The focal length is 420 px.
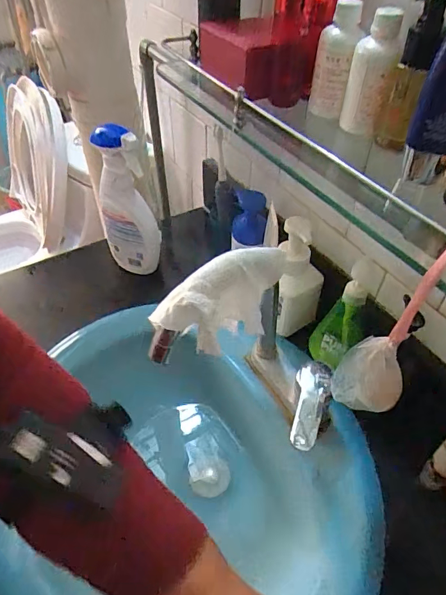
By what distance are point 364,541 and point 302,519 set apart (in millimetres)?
87

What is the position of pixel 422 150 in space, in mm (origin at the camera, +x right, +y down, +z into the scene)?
(163, -120, 342)

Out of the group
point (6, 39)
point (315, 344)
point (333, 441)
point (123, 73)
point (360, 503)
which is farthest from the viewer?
point (6, 39)

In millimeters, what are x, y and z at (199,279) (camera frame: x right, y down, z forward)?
(-21, -16, 366)

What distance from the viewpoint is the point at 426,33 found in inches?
13.46

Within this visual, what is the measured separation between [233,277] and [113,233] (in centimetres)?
35.2

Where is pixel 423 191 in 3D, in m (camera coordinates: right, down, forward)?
(0.176, -0.092, 0.364)

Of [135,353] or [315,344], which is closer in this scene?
[315,344]

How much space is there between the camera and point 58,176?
3.733 feet

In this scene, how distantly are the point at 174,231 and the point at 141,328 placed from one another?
280 millimetres

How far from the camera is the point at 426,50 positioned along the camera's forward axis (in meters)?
0.352

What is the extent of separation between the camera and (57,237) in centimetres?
125.8

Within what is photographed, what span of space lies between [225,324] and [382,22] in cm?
30.9

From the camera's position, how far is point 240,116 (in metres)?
0.421

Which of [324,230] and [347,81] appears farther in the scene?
[324,230]

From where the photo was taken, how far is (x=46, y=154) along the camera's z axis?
1.074 metres

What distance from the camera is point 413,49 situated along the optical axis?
1.152 ft

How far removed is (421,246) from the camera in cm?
38.8

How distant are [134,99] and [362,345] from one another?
0.640 m

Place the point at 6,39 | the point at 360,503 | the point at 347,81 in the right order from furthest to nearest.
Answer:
the point at 6,39 > the point at 360,503 > the point at 347,81

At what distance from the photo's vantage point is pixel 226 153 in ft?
2.472

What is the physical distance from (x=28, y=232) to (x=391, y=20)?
1218 mm

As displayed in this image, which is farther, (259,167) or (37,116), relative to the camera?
(37,116)
